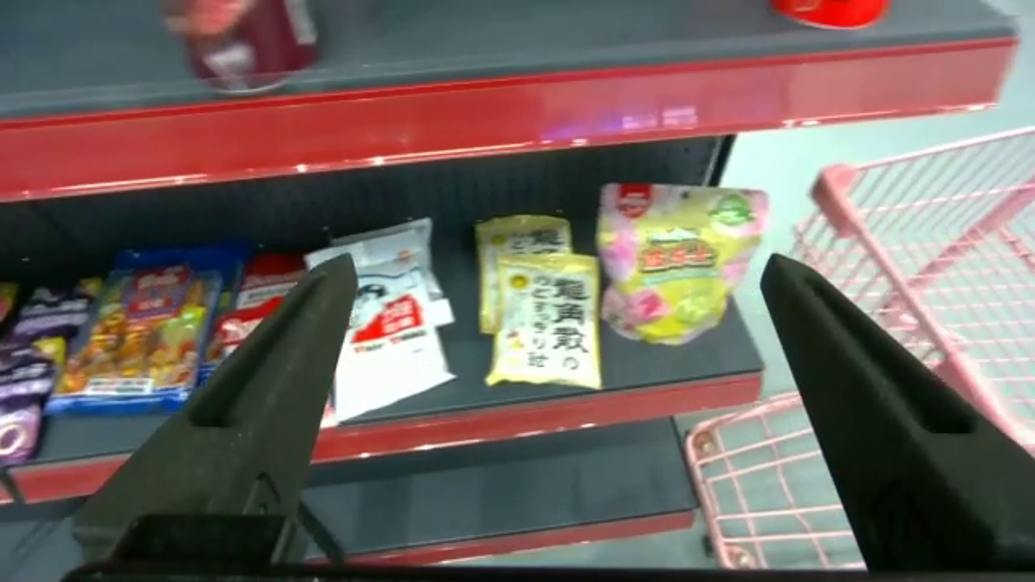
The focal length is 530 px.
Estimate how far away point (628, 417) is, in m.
0.66
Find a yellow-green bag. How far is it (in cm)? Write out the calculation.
Location: (680, 261)
Endpoints: (602, 261), (744, 269)
Size in the image = √((744 − 602)² + (269 − 261)²) = 142 px
True size ≈ 15.8 cm
Depth = focal length × true size ÷ size in the image = 530 × 15.8 ÷ 142 = 59.0 cm
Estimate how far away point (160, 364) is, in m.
0.63
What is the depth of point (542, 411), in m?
0.63
